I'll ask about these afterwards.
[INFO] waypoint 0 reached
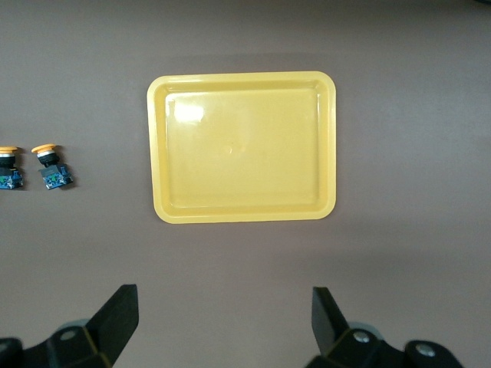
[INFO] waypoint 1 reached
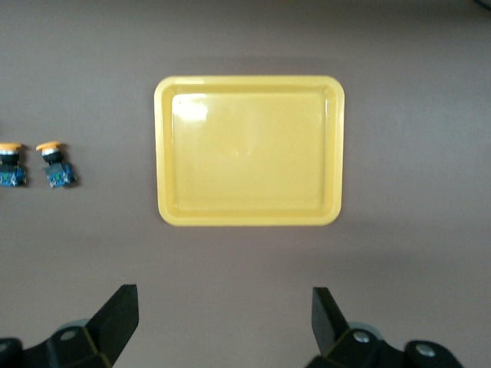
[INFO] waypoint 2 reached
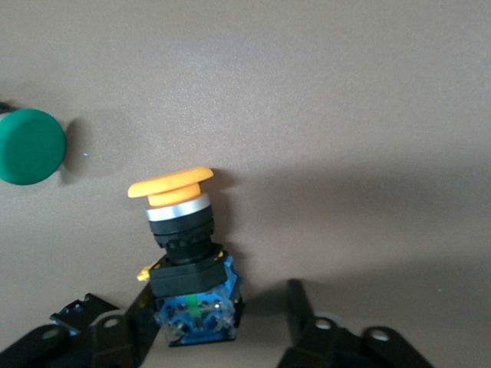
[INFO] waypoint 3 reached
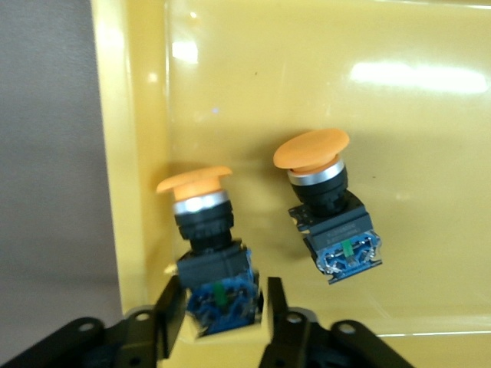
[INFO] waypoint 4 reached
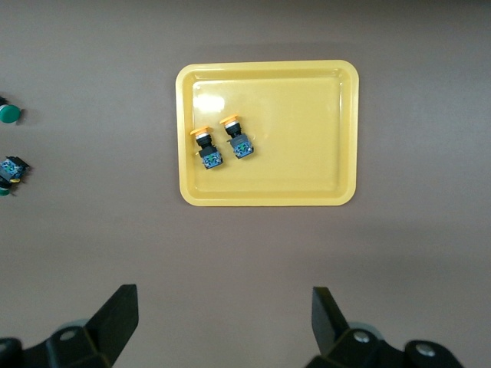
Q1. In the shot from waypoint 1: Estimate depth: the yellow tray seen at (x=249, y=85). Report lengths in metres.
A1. Estimated at 0.525 metres.

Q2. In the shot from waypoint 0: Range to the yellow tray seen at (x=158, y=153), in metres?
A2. The yellow tray seen at (x=158, y=153) sits about 0.536 metres away.

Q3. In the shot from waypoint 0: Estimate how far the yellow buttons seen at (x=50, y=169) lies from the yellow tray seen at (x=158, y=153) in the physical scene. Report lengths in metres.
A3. approx 0.201 metres

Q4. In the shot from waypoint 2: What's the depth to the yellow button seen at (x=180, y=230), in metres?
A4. 0.126 metres or so.

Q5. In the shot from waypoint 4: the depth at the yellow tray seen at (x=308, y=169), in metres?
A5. 0.583 metres from the camera.

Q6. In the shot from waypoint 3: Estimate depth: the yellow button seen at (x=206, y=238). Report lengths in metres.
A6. 0.149 metres, roughly.

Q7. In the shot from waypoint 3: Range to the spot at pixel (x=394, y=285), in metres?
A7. About 0.206 metres from the camera.

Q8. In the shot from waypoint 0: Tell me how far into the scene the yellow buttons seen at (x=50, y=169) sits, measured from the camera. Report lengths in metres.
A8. Depth: 0.537 metres.

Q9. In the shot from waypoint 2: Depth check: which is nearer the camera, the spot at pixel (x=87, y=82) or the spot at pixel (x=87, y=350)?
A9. The spot at pixel (x=87, y=350) is nearer the lens.

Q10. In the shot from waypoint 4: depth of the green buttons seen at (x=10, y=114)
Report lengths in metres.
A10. The camera is 0.578 metres from the green buttons seen at (x=10, y=114).

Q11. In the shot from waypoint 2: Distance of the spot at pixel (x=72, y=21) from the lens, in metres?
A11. It's roughly 0.156 metres from the lens.

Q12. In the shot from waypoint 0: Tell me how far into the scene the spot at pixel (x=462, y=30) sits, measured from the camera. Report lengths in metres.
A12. 0.536 metres or so.

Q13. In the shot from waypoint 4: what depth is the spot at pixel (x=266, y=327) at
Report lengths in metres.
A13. Roughly 0.626 metres.

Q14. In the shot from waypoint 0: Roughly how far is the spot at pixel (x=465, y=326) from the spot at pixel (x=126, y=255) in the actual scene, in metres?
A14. Straight line: 0.698 metres.

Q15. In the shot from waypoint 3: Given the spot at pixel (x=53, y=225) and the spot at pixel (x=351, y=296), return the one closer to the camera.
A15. Should be the spot at pixel (x=53, y=225).

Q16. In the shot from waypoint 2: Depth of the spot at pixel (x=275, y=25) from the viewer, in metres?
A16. Roughly 0.140 metres.

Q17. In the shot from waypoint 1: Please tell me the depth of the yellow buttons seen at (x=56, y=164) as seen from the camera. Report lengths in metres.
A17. The depth is 0.532 metres.

